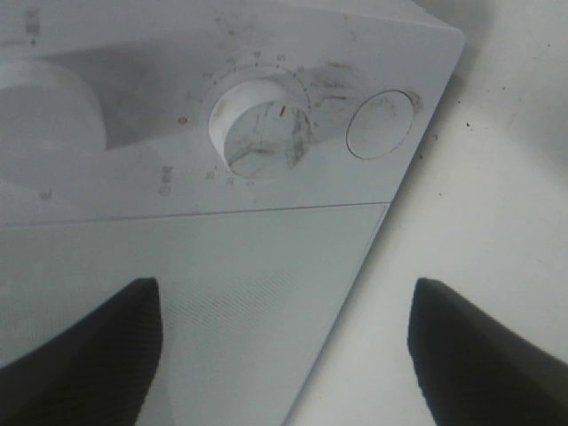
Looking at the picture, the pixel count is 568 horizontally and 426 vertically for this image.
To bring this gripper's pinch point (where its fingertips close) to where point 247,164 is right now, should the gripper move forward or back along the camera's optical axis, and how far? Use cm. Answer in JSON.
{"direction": "forward", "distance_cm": 4.4}

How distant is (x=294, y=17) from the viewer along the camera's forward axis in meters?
0.155

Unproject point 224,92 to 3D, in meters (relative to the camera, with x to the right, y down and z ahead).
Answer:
(-0.021, -0.038, 0.161)

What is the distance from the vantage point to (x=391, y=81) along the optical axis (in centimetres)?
19.0

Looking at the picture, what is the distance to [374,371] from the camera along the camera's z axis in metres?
0.285

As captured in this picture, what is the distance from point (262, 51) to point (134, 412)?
0.118m

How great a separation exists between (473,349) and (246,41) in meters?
0.117

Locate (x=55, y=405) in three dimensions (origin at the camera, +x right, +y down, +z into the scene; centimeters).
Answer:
(-3.4, 3.1, 6.7)

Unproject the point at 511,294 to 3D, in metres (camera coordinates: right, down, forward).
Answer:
(0.101, 0.044, 0.199)

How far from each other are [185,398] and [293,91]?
0.689 feet

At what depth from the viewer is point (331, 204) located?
22.2 cm

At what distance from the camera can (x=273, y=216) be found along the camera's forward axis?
21.1 cm

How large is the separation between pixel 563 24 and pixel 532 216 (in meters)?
0.078

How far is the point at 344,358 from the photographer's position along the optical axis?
0.314m

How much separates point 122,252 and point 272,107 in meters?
0.092

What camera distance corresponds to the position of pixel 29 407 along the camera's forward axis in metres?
0.063

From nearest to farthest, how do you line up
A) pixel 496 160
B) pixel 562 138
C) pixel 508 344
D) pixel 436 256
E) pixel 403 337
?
pixel 508 344 → pixel 562 138 → pixel 496 160 → pixel 436 256 → pixel 403 337

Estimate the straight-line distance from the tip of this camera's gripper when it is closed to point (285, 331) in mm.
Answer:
168

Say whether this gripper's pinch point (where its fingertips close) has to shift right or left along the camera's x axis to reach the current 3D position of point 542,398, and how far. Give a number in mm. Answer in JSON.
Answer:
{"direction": "right", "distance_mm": 39}

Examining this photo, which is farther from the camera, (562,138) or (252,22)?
(562,138)

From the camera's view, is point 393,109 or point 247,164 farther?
point 393,109

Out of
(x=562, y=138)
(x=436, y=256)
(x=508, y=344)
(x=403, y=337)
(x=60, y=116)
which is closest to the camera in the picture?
(x=508, y=344)

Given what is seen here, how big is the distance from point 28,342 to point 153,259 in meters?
0.066

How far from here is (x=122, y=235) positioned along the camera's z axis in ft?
0.602

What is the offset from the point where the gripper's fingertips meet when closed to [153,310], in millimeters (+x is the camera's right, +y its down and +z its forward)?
(-33, -2, -6)

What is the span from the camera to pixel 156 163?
0.168 metres

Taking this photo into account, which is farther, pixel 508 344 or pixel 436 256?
pixel 436 256
